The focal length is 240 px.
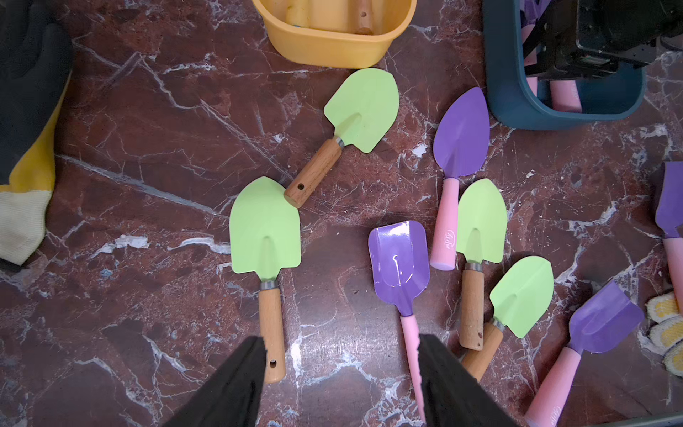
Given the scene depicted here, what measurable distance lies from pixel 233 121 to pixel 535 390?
0.485 m

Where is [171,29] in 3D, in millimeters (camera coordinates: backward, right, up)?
(-266, -188, 191)

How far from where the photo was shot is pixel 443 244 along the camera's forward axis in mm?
264

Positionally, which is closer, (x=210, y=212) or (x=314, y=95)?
(x=210, y=212)

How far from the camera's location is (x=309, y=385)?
0.870ft

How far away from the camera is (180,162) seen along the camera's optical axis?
26.0 cm

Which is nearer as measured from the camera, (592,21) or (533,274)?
(592,21)

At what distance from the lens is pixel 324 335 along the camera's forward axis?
27.1 cm

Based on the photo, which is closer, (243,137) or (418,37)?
(243,137)

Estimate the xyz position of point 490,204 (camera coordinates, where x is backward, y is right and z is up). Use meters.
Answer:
(-0.307, 0.194, 0.010)

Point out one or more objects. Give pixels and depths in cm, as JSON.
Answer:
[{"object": "tabletop", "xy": [148, 148], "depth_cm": 25.6}]

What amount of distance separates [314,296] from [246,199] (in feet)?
0.413

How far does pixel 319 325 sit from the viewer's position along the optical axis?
0.889 ft

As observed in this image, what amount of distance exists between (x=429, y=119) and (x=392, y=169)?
8.0 centimetres

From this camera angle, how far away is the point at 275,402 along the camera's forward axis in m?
0.259

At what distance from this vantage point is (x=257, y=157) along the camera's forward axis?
272mm

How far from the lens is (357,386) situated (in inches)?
10.74

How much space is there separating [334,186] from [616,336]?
1.354 ft
